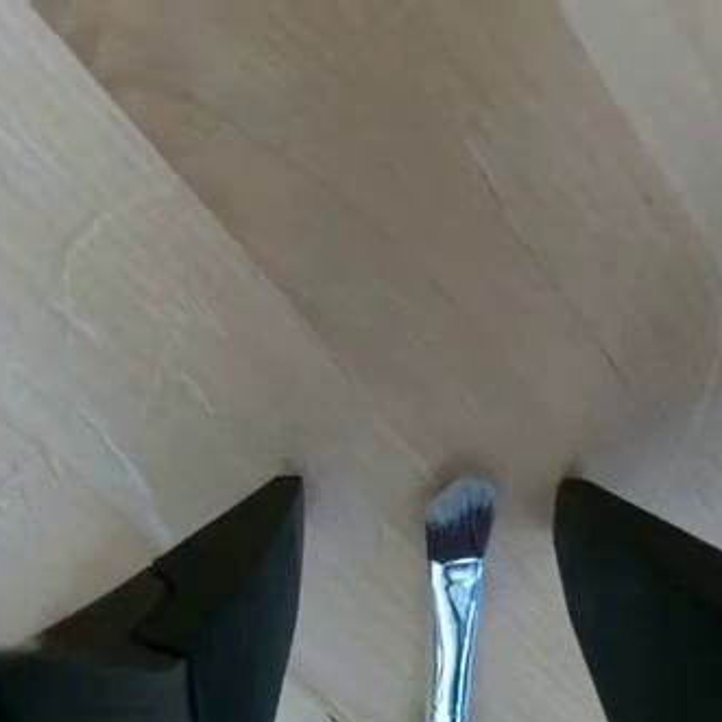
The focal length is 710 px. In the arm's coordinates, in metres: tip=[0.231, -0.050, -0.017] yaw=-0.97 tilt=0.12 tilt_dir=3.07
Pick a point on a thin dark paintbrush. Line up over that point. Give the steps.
Thin dark paintbrush: at (450, 633)
Spot straight below the gripper: (438, 507)
Error right in the picture ≈ 0.003 m
Error up in the picture ≈ -0.024 m
Picture right, in the arm's axes = (cos(yaw), sin(yaw)) = (cos(-0.97), sin(-0.97)) = (0.565, -0.825)
Picture up, in the arm's axes = (-sin(yaw), cos(yaw)) = (0.825, 0.565)
Move = error right × picture right + error up × picture up = 0.003 × (0.565, -0.825) + (-0.024) × (0.825, 0.565) = (-0.018, -0.016) m
New position = tip + move = (0.231, -0.050) + (-0.018, -0.016) = (0.213, -0.066) m
Distance to move = √((-0.018)² + (-0.016)²) = 0.024 m
Already lined up (within 0.02 m)? 0.024 ≥ 0.02, so no
